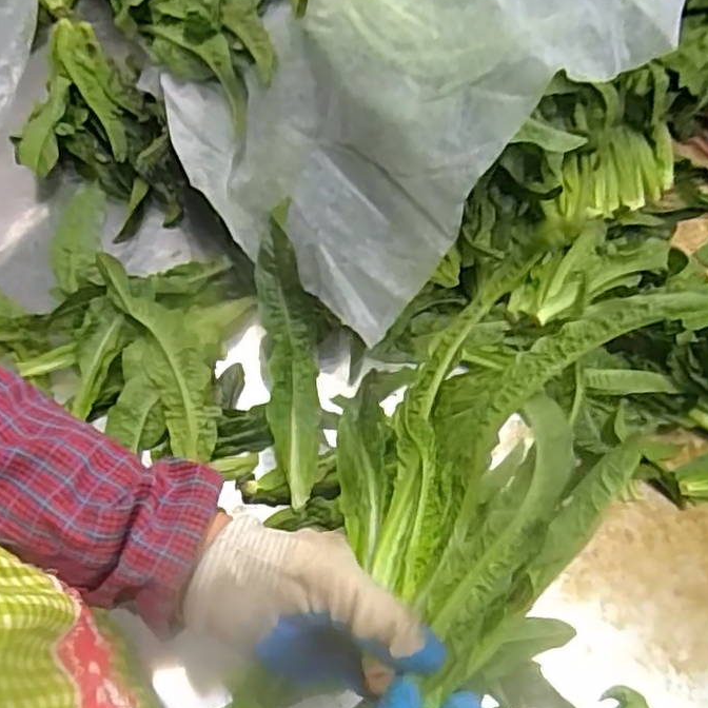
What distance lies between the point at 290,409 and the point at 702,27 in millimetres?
563

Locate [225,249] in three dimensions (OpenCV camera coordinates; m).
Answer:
(-0.125, -0.096, 0.673)

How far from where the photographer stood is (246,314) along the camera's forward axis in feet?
2.085

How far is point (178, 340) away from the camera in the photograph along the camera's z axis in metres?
0.576

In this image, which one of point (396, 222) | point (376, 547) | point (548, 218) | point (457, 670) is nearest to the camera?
point (457, 670)

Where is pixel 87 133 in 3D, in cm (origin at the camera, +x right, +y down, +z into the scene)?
(-26.3, -21.1, 69.4)

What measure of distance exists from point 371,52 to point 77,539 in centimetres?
39.3

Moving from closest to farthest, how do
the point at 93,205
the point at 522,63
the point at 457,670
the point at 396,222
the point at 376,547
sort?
1. the point at 457,670
2. the point at 376,547
3. the point at 522,63
4. the point at 396,222
5. the point at 93,205

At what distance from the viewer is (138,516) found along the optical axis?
31.9 cm

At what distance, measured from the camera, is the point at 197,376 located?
0.566m

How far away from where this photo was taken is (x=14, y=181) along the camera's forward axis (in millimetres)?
702

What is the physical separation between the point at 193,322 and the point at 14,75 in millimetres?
316

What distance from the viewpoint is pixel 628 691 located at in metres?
0.510

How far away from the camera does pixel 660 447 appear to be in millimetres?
624

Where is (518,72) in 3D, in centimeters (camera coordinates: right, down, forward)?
(10.1, -17.4, 48.4)

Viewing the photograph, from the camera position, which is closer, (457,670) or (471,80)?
(457,670)

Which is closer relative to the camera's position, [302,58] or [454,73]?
[454,73]

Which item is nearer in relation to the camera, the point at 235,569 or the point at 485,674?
the point at 235,569

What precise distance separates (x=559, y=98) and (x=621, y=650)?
16.81 inches

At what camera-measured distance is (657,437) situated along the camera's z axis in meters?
0.630

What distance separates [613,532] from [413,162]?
0.343 m

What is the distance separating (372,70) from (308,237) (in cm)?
12.5

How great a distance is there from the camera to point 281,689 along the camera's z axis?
462mm
